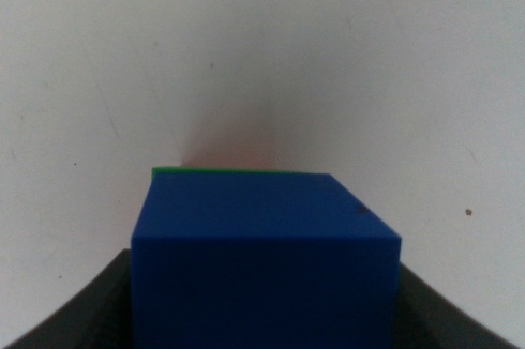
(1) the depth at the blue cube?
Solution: Looks like 9.7 centimetres.
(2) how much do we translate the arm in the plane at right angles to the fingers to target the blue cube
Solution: Roughly 0.3 centimetres right and 2.1 centimetres up.
